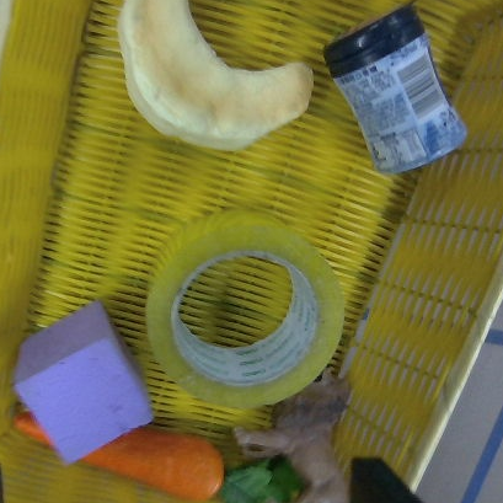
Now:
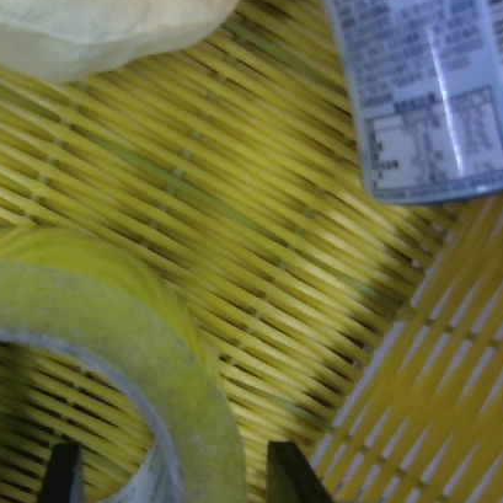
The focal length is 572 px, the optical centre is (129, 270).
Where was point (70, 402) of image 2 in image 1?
[247, 290]
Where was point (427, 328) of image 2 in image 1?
[415, 224]
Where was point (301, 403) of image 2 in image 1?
[361, 271]
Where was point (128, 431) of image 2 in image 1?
[277, 299]
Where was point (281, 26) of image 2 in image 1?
[323, 101]
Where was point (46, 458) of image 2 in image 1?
[238, 319]
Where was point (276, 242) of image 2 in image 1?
[336, 197]
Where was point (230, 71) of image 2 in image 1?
[303, 125]
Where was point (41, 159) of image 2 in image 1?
[222, 179]
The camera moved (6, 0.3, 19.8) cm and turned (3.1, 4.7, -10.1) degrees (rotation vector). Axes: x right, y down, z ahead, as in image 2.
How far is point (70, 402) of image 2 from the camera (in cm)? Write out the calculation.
In image 1: (247, 290)
Lens distortion: small
Without the rotation = (247, 290) rotated by (-3.1, -4.7, 10.1) degrees = (191, 337)
Parallax in x = 191 - 70 = 121 px
Pixels from centre = 191 - 129 = 62 px
Depth = (focal length × move right - pixels from centre × move ahead) / parallax = (572 × 6 - 62 × 19.8) / 121 = (3432 - 1227.6) / 121 = 2204.4 / 121 = 18.2 cm
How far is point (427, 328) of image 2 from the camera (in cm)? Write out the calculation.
In image 1: (415, 224)
Lens distortion: small
Without the rotation = (415, 224) rotated by (-3.1, -4.7, 10.1) degrees = (359, 301)
Parallax in x = 359 - 427 = -68 px
Pixels from centre = 359 - 129 = 230 px
Depth = (focal length × move right - pixels from centre × move ahead) / parallax = (572 × 6 - 230 × 19.8) / (-68) = (3432 - 4554) / (-68) = -1122 / (-68) = 16.5 cm
